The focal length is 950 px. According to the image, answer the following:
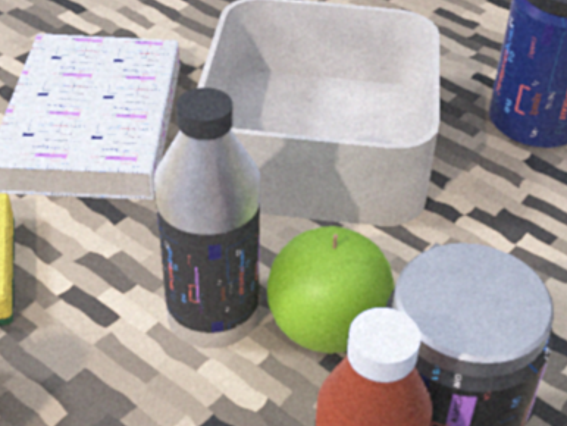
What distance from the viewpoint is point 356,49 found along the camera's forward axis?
800 millimetres

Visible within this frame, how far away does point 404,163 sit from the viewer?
2.145 ft

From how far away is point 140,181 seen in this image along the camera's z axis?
700mm

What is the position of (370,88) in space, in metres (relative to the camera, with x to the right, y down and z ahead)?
(0.075, -0.106, 0.813)

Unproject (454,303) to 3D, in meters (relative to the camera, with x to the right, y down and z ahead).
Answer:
(0.085, 0.045, 0.468)

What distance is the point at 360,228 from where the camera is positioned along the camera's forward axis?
0.691 meters

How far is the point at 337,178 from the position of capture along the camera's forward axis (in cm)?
66.8

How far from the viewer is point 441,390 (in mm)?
459

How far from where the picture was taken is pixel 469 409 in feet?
1.521

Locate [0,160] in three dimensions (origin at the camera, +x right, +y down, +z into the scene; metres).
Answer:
(-0.202, -0.037, 0.697)

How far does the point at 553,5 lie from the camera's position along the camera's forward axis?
67.8 centimetres

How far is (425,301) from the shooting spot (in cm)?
46.8
